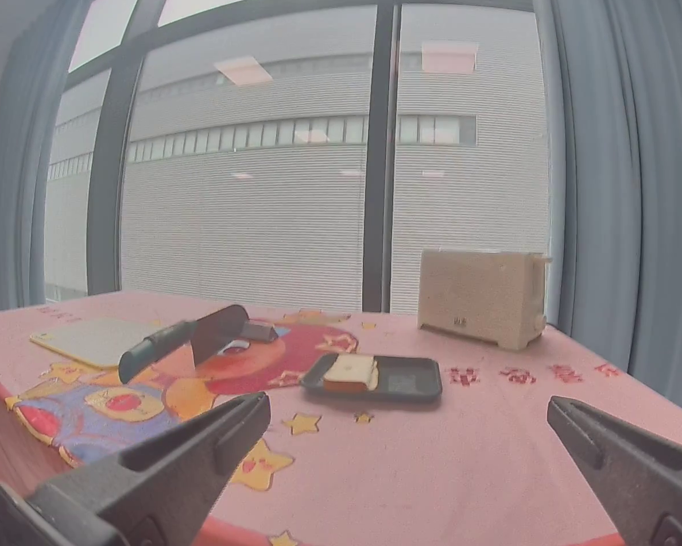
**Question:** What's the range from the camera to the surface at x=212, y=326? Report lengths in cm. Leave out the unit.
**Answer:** 42.2

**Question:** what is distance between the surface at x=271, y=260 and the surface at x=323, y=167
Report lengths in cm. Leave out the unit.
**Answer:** 43.7

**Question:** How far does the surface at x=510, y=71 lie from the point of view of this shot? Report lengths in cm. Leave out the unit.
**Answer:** 87.6

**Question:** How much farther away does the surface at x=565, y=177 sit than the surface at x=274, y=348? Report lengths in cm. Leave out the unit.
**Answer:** 21.1

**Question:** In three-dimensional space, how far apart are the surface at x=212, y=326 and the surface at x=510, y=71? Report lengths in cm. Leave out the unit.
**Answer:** 126.3

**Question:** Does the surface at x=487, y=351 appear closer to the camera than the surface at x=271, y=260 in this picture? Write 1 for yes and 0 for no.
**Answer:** 1

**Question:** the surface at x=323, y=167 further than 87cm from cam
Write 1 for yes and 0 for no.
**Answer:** 1

